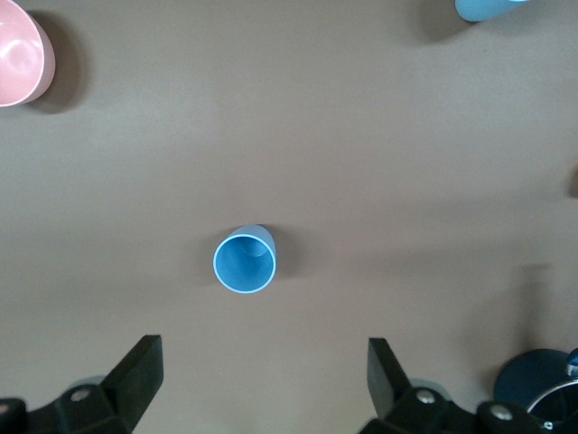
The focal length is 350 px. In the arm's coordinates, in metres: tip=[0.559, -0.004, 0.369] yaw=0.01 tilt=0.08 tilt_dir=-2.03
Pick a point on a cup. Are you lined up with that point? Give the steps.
Cup: at (246, 257)
Going straight down, the gripper lands at: (290, 212)
Offset right in the picture ≈ -0.067 m
Offset up in the picture ≈ -0.065 m
Picture right, in the arm's axes = (cos(yaw), sin(yaw)) = (cos(0.01), sin(0.01)) = (1.000, 0.010)
Picture up, in the arm's axes = (-sin(yaw), cos(yaw)) = (-0.010, 1.000)
Move = offset right · picture right + offset up · picture up = -0.067 · (1.000, 0.010) + (-0.065) · (-0.010, 1.000) = (-0.066, -0.066) m
Goal = tip + move = (0.559, -0.004) + (-0.066, -0.066) = (0.493, -0.070) m
Length of the move = √((-0.066)² + (-0.066)²) = 0.093 m
Lined up (within 0.02 m)? 0.093 ≥ 0.02, so no
